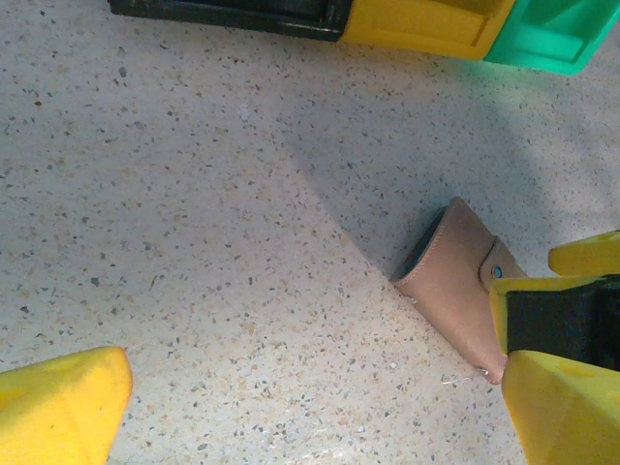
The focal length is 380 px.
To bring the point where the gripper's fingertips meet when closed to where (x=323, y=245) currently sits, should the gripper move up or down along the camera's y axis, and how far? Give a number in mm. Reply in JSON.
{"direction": "up", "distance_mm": 26}

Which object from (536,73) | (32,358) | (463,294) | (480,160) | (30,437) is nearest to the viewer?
(30,437)

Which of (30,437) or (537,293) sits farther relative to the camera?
(537,293)

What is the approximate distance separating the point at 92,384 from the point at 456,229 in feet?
0.715

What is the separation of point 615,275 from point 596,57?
0.366 metres

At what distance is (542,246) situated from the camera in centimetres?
31.2

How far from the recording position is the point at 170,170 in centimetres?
19.3

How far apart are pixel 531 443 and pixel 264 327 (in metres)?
0.139

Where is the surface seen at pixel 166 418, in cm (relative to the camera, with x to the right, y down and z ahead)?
(-6.7, 8.7, 17.4)

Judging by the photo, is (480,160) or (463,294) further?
(480,160)

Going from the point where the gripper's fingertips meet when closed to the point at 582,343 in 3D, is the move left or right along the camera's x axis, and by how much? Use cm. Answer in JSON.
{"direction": "right", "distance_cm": 10.7}

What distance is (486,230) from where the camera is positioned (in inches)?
10.06

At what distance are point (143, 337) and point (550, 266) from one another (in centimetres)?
24.2

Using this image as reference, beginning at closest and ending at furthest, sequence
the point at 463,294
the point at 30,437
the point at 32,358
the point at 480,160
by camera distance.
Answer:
1. the point at 30,437
2. the point at 32,358
3. the point at 463,294
4. the point at 480,160

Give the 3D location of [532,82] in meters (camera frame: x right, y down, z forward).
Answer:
(0.204, -0.137, 0.343)

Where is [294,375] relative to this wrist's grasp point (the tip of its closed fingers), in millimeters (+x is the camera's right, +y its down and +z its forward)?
(-9, 43, 111)

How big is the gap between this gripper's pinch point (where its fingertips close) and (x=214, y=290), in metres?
0.112

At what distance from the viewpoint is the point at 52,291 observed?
16.3 cm

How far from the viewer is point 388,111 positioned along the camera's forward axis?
0.262 metres

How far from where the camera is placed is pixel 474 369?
0.259m

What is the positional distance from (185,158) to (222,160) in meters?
0.019

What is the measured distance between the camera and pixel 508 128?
1.041 feet

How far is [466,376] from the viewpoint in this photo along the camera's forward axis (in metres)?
0.255

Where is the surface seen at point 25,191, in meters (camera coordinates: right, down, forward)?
(-0.125, -0.018, 0.165)

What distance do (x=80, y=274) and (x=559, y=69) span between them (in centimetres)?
37.9

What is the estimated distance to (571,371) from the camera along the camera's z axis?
0.251ft

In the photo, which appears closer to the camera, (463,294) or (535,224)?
(463,294)
